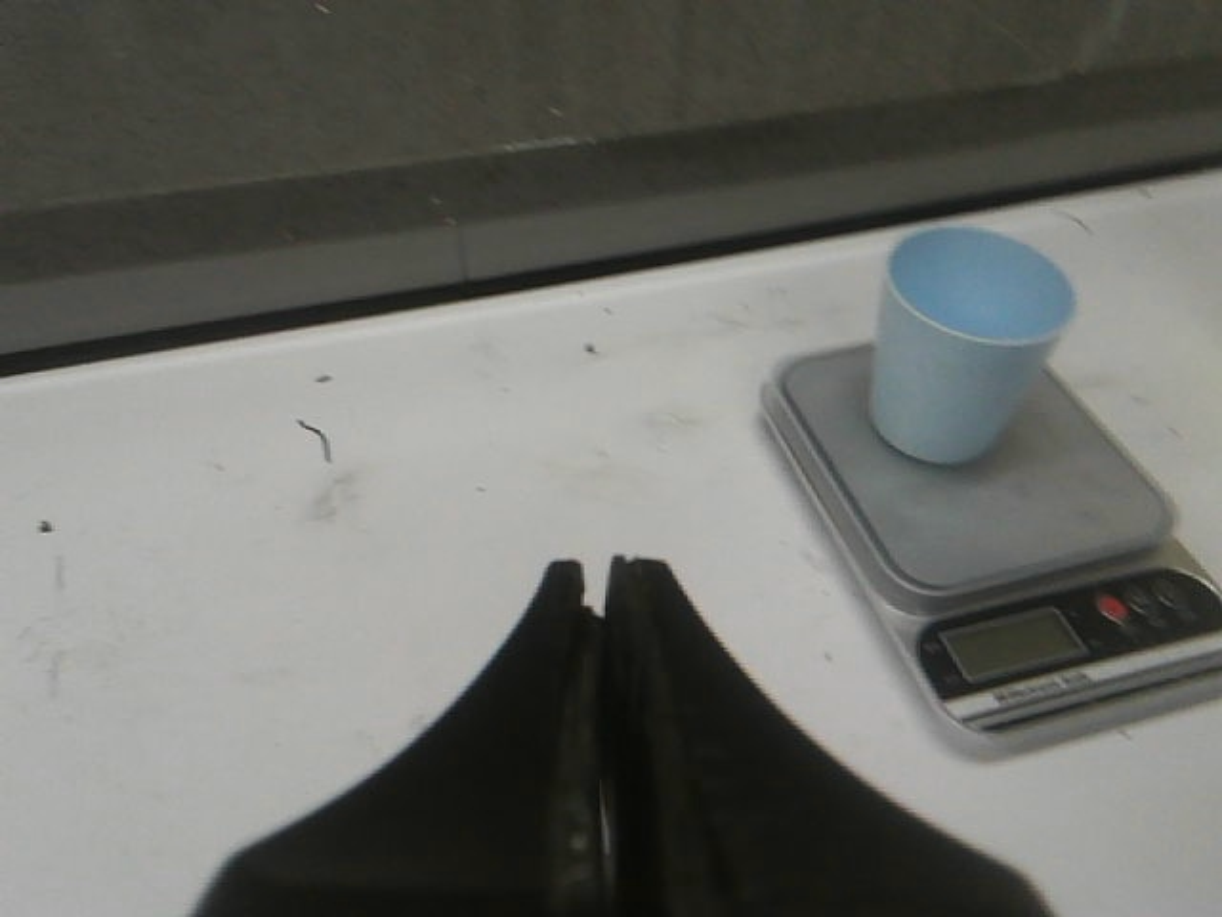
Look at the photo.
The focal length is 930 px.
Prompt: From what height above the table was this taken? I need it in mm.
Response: 349

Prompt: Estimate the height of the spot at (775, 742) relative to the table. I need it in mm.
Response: 276

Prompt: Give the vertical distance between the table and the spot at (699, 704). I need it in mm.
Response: 272

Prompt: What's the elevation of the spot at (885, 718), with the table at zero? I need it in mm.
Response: 0

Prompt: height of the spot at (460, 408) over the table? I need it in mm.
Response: 0

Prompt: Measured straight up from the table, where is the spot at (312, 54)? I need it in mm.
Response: 131

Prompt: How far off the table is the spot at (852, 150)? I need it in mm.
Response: 65

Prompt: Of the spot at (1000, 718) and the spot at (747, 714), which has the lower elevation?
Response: spot at (1000, 718)

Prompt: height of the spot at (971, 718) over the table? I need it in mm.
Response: 21

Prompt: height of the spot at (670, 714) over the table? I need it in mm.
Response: 273

